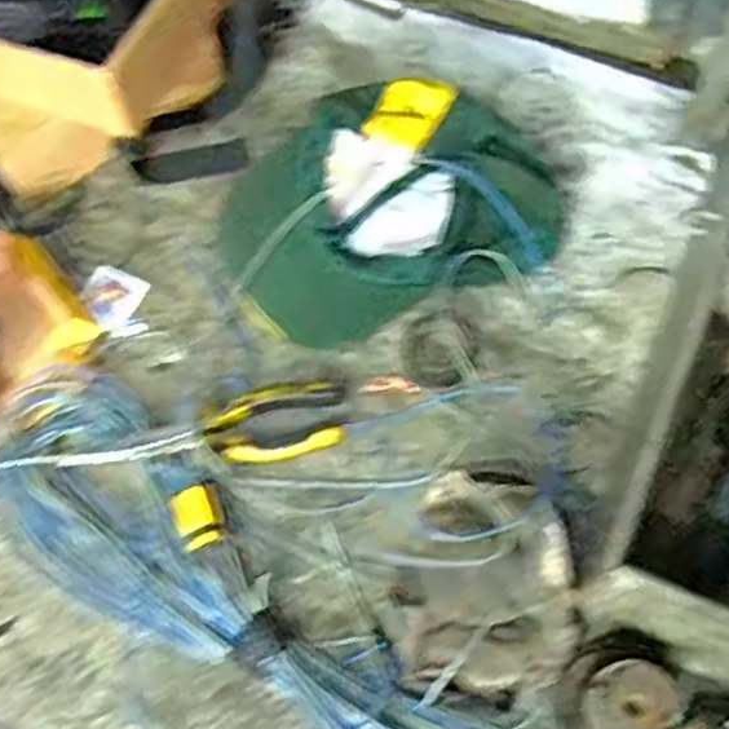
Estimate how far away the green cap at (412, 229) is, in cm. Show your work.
Endpoints: (223, 264), (529, 143)
Real span ≈ 25.8 cm
Span in the image = sqrt((529 - 223)^2 + (264 - 143)^2) = 329 px
Focal length ≈ 870 px
Distance from the camera = focal length * real span / span in the image = 870 * 25.8 / 329 = 68.2 cm
